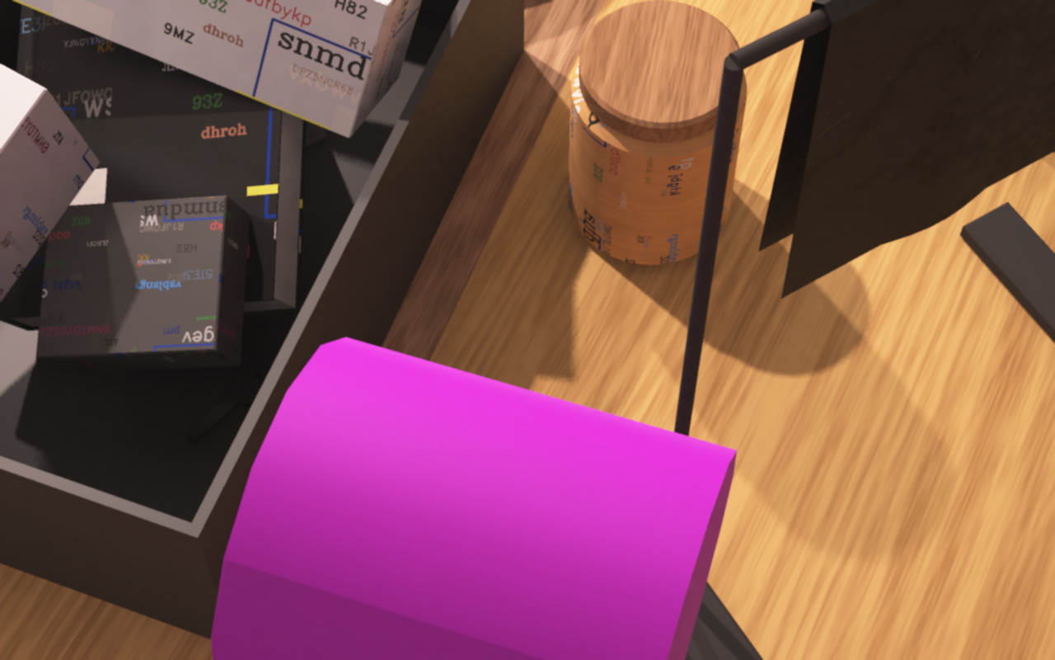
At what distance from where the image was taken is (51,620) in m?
0.888

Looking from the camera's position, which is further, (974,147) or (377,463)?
(974,147)

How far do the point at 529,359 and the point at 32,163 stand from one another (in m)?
0.266

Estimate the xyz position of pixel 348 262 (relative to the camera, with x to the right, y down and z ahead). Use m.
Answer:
(-0.081, -0.030, 0.864)

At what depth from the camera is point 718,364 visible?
95.9cm

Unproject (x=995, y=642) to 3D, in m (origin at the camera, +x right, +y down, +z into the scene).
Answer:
(0.217, 0.145, 0.882)

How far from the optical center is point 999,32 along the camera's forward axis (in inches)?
25.15

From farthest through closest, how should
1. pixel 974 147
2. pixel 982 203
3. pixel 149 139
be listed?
pixel 982 203, pixel 149 139, pixel 974 147

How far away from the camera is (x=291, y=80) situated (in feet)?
2.922

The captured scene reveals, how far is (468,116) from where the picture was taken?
99.2 centimetres

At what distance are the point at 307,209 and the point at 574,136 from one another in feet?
0.518

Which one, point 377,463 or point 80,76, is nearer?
point 377,463

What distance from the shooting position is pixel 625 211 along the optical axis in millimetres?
947

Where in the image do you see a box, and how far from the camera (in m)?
[145, 285], 0.864 m

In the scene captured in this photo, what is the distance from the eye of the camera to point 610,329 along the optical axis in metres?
0.970

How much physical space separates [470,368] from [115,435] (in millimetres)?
178

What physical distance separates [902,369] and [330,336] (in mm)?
292

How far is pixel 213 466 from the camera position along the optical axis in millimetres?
926
